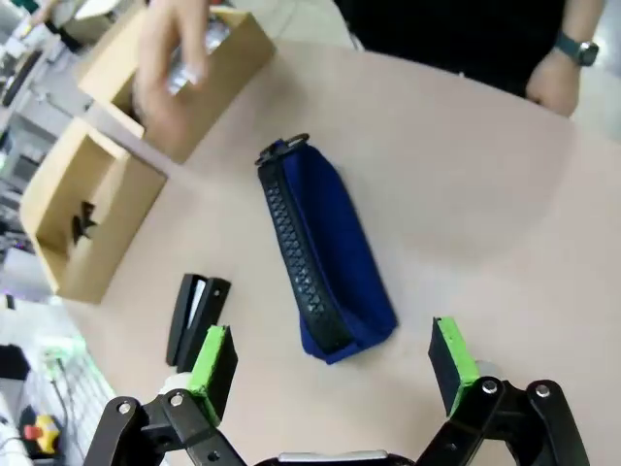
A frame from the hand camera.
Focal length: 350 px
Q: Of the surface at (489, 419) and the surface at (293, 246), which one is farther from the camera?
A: surface at (293, 246)
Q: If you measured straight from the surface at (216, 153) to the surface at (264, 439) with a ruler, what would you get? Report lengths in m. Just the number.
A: 0.374
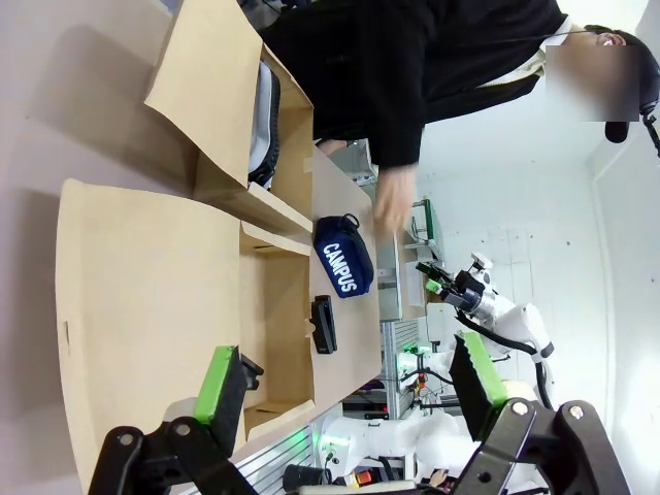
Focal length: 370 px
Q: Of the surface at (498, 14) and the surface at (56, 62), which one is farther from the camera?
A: surface at (498, 14)
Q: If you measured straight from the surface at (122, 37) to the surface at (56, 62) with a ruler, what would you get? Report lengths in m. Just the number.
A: 0.104
